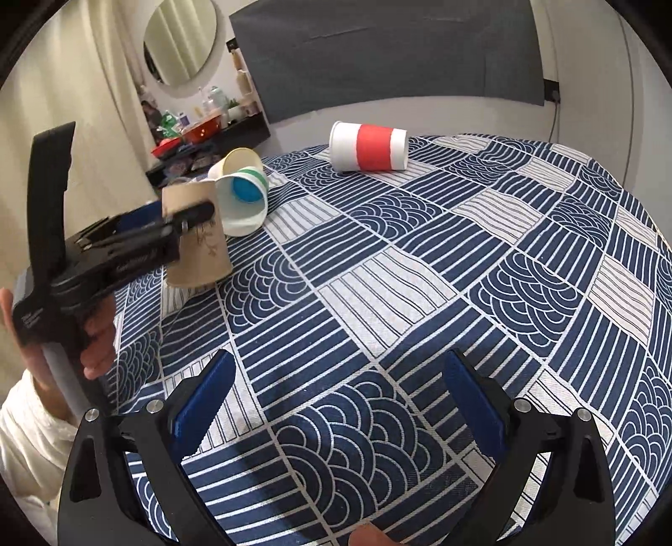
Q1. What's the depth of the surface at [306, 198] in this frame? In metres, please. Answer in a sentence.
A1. From the lens, the surface at [306, 198] is about 0.307 m away.

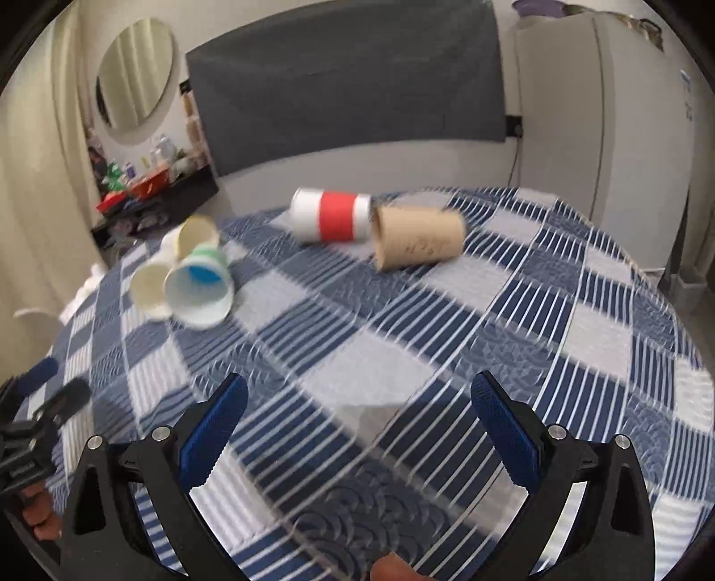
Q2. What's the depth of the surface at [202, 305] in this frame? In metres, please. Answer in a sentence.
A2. From the lens, the surface at [202, 305] is about 0.273 m away.

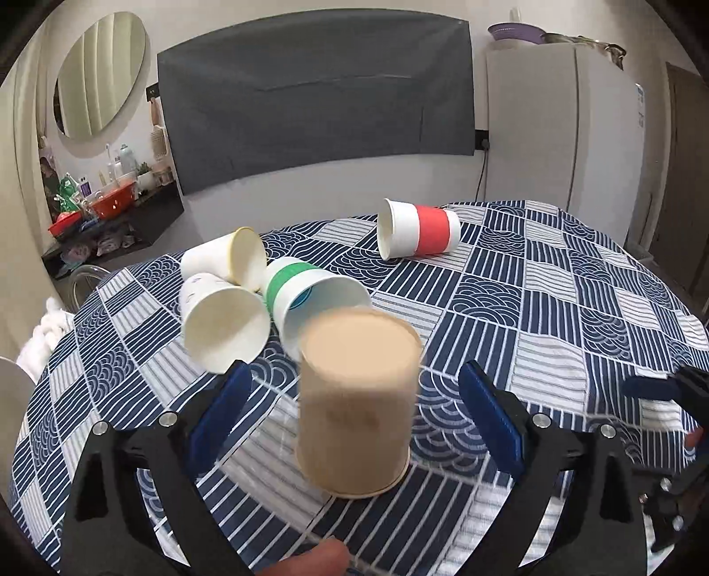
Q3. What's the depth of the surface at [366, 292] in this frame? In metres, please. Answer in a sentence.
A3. From the lens, the surface at [366, 292] is about 0.197 m away.

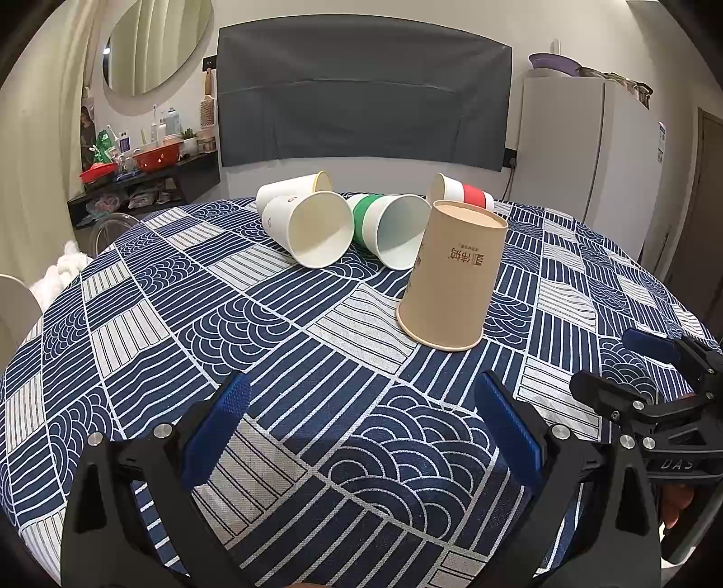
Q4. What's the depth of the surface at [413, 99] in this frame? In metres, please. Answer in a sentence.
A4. From the lens, the surface at [413, 99] is about 0.831 m away.

